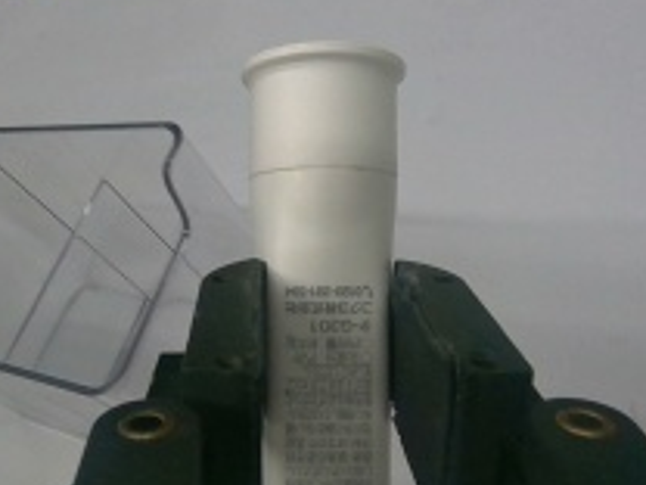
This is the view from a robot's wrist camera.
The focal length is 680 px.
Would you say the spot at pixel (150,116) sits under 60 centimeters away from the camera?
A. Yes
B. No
A.
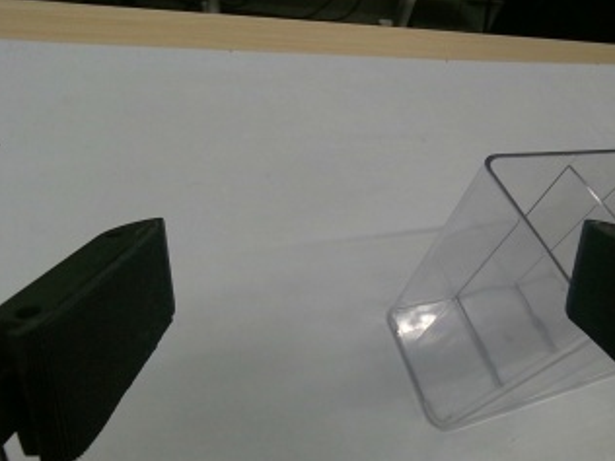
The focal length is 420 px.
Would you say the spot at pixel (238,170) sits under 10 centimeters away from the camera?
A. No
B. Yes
A.
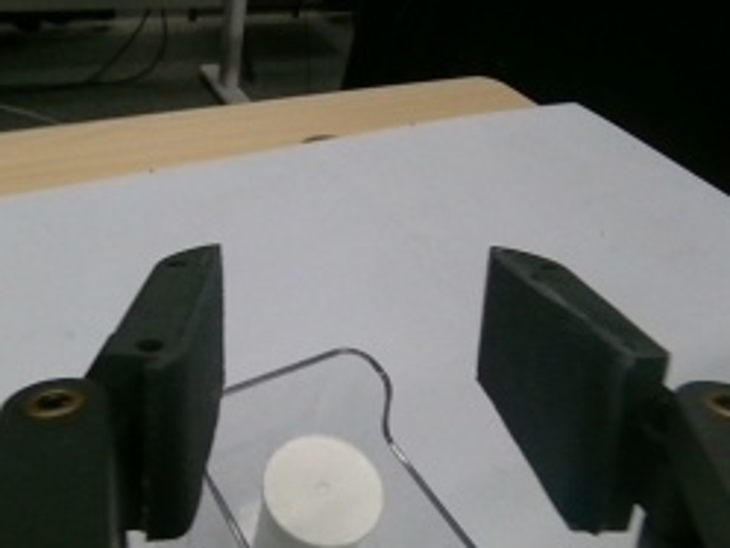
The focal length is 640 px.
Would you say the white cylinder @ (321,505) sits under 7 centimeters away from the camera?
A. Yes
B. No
B.
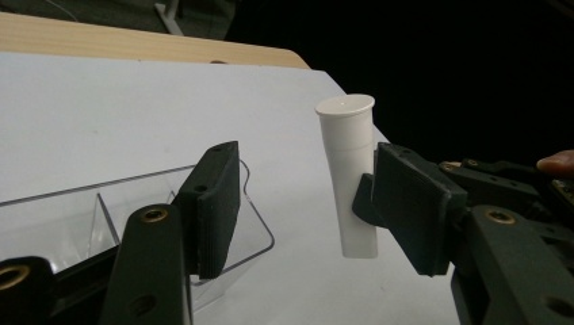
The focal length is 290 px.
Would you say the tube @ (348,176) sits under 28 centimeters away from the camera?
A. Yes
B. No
A.
